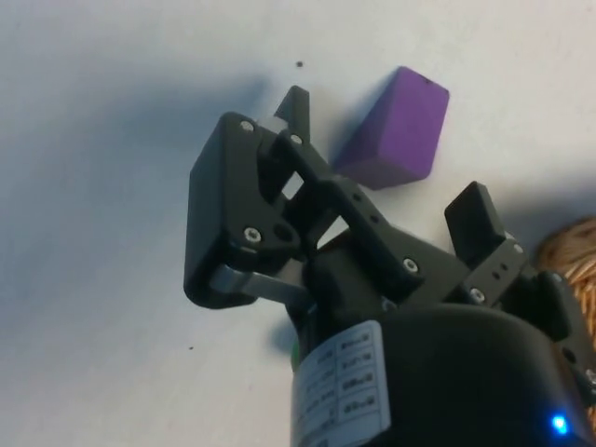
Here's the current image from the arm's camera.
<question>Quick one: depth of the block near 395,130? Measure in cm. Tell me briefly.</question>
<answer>23 centimetres.</answer>
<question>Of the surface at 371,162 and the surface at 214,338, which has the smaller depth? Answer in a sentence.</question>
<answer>The surface at 371,162 is nearer the lens.</answer>
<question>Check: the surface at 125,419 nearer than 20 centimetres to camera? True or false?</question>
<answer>False.</answer>
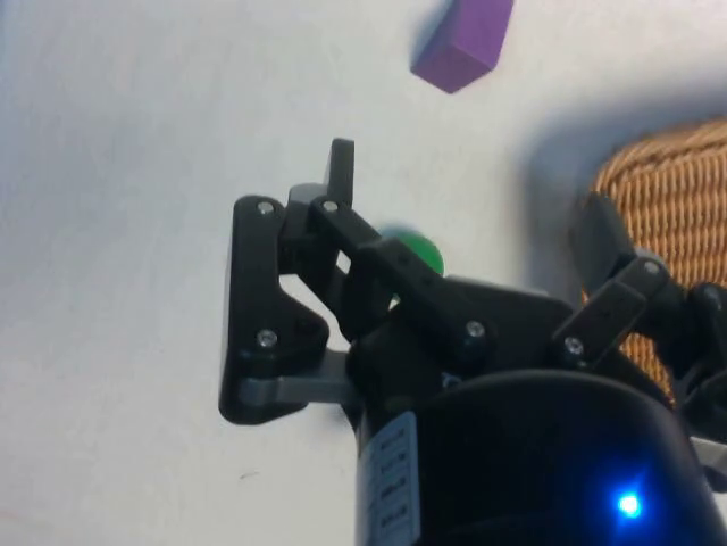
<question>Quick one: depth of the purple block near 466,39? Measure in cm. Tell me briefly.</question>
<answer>34 centimetres.</answer>
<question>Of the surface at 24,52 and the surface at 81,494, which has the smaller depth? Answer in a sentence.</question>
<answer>The surface at 24,52 is nearer the lens.</answer>
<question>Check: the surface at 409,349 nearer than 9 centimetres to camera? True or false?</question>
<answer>False.</answer>
